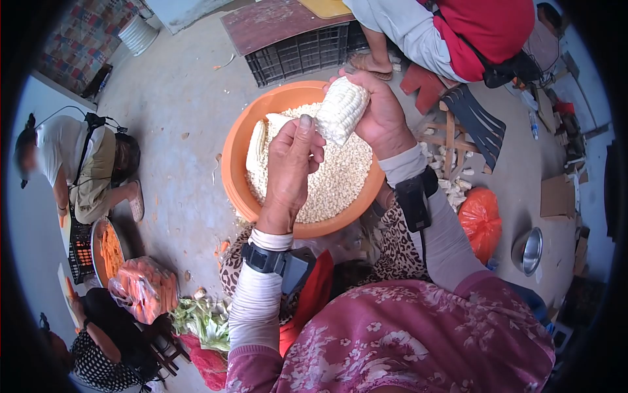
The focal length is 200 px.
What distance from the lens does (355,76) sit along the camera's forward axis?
21.5 centimetres

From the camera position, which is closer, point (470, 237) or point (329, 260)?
point (329, 260)

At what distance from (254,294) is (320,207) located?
0.43 metres

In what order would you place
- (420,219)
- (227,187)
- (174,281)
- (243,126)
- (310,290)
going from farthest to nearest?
(174,281) > (243,126) > (227,187) > (310,290) > (420,219)

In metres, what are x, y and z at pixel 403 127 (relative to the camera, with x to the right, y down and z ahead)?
(0.112, -0.081, 0.228)

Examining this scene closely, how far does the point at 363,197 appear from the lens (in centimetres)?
60.3

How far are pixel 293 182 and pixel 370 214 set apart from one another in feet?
1.90

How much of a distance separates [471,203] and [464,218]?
0.07 metres

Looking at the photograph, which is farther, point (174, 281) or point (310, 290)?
point (174, 281)

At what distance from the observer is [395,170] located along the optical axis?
250 mm

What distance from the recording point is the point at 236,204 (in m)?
0.54

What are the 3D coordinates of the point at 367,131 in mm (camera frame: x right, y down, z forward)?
(69, -78, 249)

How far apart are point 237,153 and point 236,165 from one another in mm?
38

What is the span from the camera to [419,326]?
0.17m

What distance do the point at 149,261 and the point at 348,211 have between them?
0.92m

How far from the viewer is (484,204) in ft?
2.08

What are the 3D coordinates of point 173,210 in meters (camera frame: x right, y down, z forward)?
(-0.668, 0.090, 0.771)

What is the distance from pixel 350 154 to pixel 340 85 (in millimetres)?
427

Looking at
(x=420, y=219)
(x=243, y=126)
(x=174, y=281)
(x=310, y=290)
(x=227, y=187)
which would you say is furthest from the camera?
(x=174, y=281)

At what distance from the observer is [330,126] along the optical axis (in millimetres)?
228

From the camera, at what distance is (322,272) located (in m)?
0.49

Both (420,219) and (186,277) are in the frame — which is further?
(186,277)

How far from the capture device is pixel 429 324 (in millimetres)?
169
